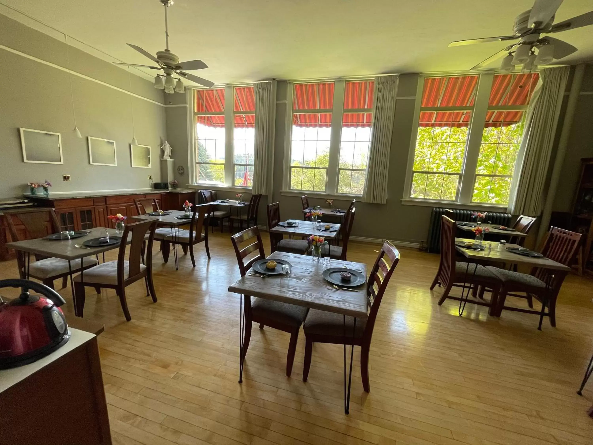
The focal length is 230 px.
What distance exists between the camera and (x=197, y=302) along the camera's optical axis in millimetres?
2654

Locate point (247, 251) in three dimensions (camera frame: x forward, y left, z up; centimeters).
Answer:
(183, 39, -23)

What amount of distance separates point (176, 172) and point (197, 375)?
246 inches

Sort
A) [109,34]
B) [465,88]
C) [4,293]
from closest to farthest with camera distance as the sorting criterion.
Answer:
[4,293]
[109,34]
[465,88]

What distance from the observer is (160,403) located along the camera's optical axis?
149cm

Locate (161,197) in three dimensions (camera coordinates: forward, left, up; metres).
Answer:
(5.93, 3.45, 0.65)

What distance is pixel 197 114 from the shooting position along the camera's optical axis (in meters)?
6.39

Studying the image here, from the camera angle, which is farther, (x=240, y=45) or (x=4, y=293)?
(x=240, y=45)

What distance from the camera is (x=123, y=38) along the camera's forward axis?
3.87m

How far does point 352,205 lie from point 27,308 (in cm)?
376

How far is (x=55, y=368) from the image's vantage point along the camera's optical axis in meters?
0.81

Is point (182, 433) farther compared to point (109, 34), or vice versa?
point (109, 34)

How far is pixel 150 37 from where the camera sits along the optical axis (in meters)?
3.79

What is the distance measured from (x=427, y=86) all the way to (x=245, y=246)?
504 cm

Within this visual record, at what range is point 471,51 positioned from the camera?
379 centimetres

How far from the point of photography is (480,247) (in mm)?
2643

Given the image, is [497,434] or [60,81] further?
[60,81]

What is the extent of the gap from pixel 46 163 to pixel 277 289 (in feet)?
17.0

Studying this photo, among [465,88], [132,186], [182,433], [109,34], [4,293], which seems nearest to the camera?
[182,433]

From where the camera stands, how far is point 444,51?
3.86 m

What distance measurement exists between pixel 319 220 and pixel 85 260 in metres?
3.61

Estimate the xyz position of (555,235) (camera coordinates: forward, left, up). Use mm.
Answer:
(2631, -2945, -152)

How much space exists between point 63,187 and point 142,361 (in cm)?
442
